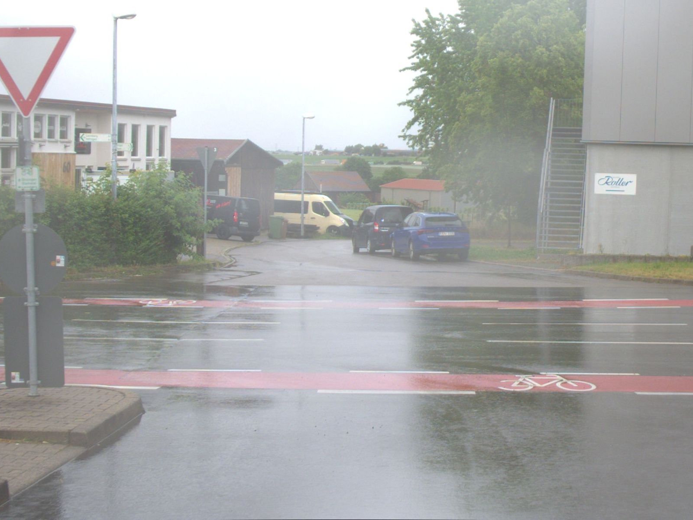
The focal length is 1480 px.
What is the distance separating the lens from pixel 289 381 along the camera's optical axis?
602 inches

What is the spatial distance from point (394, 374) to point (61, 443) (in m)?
6.14

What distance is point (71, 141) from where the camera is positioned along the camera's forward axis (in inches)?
2207

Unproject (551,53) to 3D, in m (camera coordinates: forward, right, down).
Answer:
(70.57, 9.76, -9.72)

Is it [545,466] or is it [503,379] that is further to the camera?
[503,379]

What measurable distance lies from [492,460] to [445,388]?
496 centimetres

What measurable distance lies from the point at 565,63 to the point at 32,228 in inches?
1664

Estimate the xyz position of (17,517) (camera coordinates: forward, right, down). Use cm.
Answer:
(793, -176, 136)

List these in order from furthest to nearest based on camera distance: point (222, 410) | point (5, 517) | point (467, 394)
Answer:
point (467, 394) → point (222, 410) → point (5, 517)

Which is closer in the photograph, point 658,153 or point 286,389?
point 286,389

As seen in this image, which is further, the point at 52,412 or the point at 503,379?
the point at 503,379

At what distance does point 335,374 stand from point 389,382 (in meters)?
0.78

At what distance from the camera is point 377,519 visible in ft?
26.4

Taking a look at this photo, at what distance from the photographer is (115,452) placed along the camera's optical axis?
428 inches

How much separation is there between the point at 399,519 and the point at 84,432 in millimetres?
3219

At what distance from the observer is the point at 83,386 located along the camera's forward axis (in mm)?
14553

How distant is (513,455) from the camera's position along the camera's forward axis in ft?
33.4

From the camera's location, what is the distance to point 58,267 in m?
33.1

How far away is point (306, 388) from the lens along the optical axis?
48.5ft

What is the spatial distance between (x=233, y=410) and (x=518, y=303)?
47.6 ft

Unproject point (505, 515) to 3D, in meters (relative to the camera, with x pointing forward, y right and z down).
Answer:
(8.13, 0.87, 1.39)

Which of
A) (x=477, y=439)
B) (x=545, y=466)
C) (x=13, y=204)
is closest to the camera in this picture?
(x=545, y=466)

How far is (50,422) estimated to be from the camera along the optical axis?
11.0 metres
